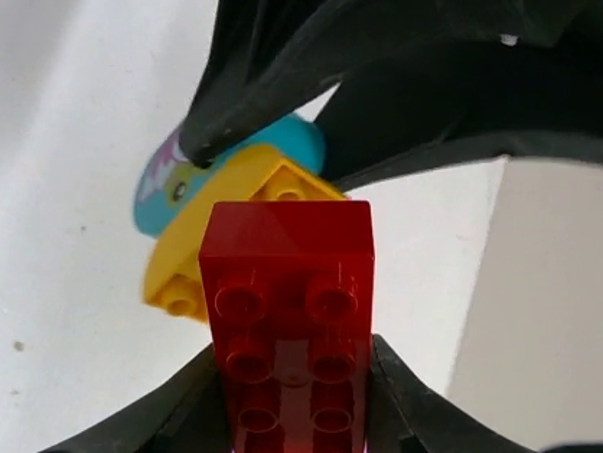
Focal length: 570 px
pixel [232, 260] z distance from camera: 10 centimetres
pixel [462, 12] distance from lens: 10 centimetres
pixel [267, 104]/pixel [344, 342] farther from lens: Pixel [267, 104]
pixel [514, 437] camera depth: 57 centimetres
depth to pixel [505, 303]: 64 centimetres
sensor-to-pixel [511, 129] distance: 14 centimetres
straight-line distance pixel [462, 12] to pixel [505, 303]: 59 centimetres
